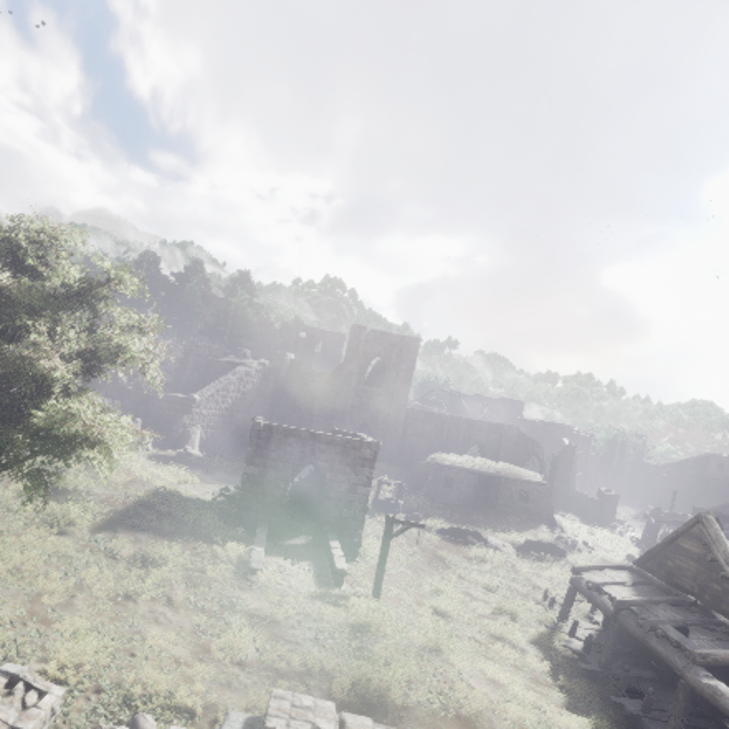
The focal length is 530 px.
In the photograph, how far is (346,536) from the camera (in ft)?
79.0

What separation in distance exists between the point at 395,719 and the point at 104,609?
8512 millimetres

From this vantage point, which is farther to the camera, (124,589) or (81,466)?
(81,466)

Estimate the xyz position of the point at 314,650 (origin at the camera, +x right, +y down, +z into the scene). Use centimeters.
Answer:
(-144, 828, 1431)

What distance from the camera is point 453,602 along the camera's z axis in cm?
2140

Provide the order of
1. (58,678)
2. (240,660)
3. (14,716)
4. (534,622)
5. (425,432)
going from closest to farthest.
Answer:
(14,716), (58,678), (240,660), (534,622), (425,432)

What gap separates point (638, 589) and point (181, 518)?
728 inches

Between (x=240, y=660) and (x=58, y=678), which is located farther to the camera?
(x=240, y=660)

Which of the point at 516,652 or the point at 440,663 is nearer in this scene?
the point at 440,663

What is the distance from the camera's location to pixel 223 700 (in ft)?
37.8

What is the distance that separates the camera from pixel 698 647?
52.0 feet

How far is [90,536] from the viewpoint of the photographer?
1738 centimetres

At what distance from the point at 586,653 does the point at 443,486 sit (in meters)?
19.8

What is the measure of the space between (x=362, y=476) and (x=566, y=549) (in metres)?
17.1

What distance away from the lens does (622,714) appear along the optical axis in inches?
656

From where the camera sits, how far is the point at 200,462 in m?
34.2

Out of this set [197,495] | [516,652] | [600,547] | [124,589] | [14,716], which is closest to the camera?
[14,716]

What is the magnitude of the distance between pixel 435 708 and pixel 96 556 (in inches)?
458

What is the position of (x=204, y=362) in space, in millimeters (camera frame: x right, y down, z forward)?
(-15094, 97, 48446)

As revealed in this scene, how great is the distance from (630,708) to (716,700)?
3726 millimetres

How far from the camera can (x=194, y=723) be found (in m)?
10.5

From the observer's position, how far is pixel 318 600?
1695 cm

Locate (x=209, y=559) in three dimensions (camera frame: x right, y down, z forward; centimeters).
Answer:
(-547, 689, 1744)
